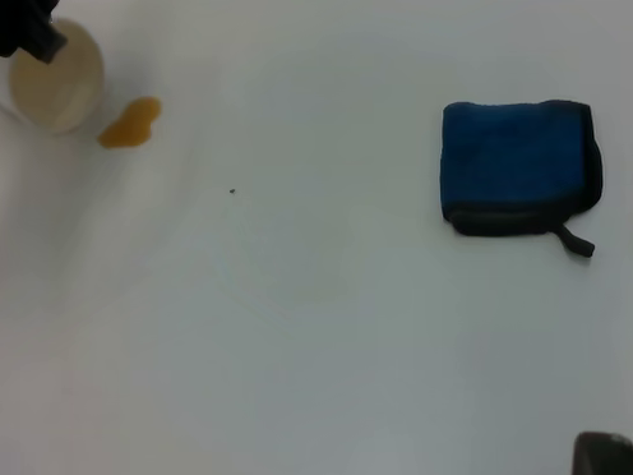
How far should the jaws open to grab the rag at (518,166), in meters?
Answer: Around 0.117 m.
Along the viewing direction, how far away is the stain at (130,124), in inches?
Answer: Around 25.1 in.
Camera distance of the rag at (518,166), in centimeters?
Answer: Around 57.5 cm.
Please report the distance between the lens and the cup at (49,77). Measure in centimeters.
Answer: Around 59.6 cm.
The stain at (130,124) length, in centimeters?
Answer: Around 5.8 cm.
